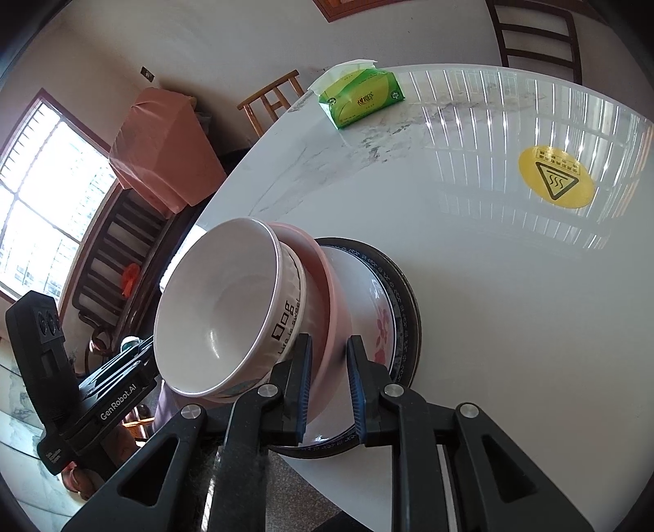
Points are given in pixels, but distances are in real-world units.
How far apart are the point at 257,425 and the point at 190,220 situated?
2391 millimetres

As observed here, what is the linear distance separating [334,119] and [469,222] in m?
0.30

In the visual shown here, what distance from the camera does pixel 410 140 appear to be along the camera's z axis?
29.8 centimetres

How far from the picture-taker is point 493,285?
178mm

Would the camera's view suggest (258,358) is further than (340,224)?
No

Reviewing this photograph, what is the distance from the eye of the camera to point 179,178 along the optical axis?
5.596 feet

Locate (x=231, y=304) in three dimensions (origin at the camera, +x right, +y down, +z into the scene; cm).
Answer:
(-6.8, 1.9, 17.3)

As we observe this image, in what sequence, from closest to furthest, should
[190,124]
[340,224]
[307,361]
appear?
1. [307,361]
2. [340,224]
3. [190,124]

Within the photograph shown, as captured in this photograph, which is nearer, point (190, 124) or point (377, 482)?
point (377, 482)

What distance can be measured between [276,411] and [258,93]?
156.2cm

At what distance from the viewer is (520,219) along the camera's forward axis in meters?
0.18

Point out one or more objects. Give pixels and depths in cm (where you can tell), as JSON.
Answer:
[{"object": "yellow warning sticker", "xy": [556, 175]}, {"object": "pink plate", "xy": [322, 286]}, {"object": "green tissue pack", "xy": [362, 100], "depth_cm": 34.9}, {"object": "white bowl", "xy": [220, 310], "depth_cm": 17.3}]

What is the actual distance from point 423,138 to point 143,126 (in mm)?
2285

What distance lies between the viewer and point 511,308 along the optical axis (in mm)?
162

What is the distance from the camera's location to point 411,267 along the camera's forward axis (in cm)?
22.4

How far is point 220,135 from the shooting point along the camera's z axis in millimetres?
2022

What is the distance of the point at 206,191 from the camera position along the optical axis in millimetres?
1928

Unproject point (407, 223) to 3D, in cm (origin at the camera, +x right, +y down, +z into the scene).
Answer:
(8.4, -5.7, 24.6)
